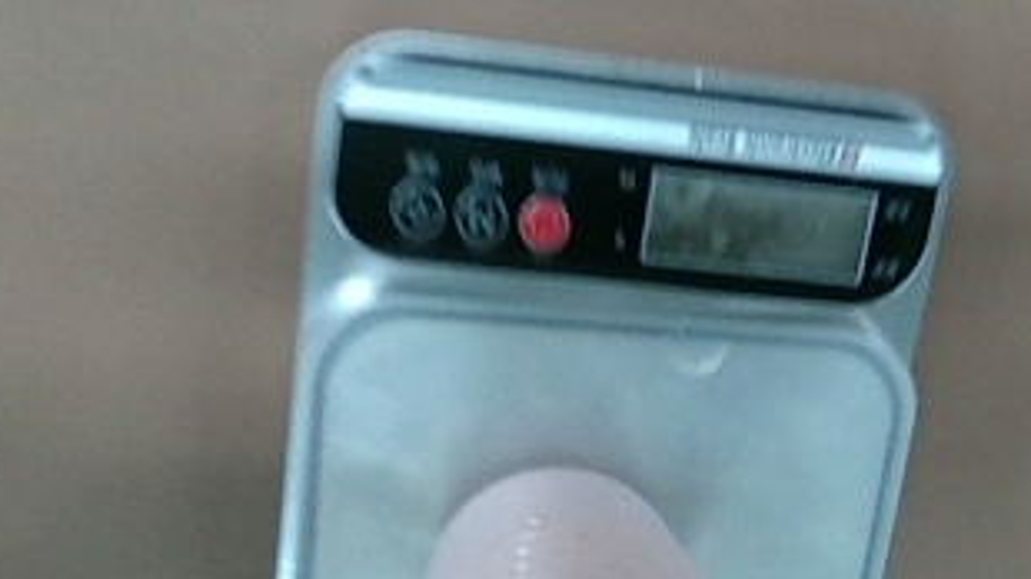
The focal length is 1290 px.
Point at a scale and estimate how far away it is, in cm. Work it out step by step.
Location: (650, 277)
Opposite edges: (289, 427), (894, 494)
Apparent size = sqrt((894 - 289)**2 + (494 - 427)**2) = 609 px
Physical size ~ 14.3 cm
Depth = focal length * physical size / apparent size = 1290 * 14.3 / 609 = 30.3 cm
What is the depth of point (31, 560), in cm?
32.9
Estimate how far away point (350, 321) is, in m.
0.287
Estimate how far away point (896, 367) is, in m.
0.301
